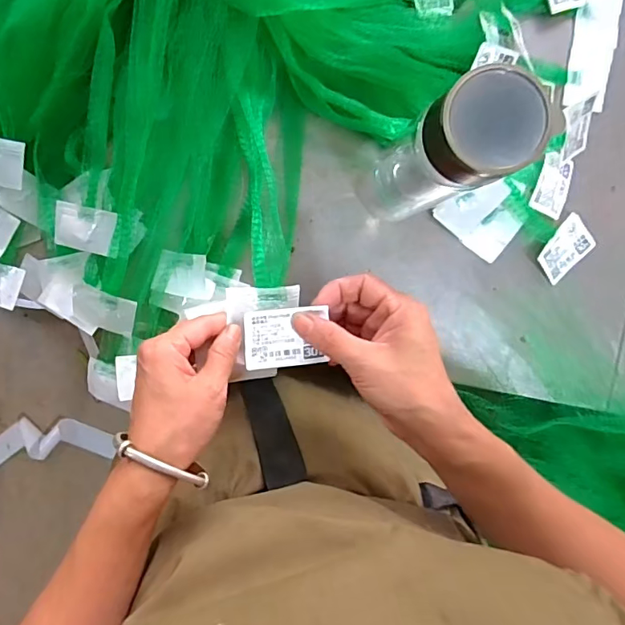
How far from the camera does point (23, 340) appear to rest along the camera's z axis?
3.765ft

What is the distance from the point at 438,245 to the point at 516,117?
0.203m

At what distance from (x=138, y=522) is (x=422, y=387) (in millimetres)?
186

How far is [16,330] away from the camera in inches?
44.87

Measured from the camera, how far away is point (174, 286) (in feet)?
1.417

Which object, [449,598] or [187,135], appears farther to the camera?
[187,135]

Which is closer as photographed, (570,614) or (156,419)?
(570,614)

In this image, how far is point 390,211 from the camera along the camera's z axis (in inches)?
18.91

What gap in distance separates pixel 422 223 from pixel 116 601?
0.396m

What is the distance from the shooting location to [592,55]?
506 millimetres

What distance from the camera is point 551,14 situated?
493mm

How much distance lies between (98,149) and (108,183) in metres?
0.029

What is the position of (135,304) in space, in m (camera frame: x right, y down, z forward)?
(-0.162, -0.008, 0.419)

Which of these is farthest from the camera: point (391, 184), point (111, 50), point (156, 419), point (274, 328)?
point (391, 184)

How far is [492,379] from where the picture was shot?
0.515 m

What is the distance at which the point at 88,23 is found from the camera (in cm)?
34.1

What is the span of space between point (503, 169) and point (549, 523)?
0.212 metres

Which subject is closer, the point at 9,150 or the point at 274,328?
the point at 274,328

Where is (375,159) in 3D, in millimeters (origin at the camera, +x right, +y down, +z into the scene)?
(57, -152, 479)

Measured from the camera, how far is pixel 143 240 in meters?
0.425

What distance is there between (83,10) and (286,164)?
0.211 m

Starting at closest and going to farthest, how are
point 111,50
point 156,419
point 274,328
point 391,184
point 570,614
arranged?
point 570,614 < point 156,419 < point 274,328 < point 111,50 < point 391,184

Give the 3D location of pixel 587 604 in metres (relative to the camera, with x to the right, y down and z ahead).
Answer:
(0.117, 0.127, 0.237)
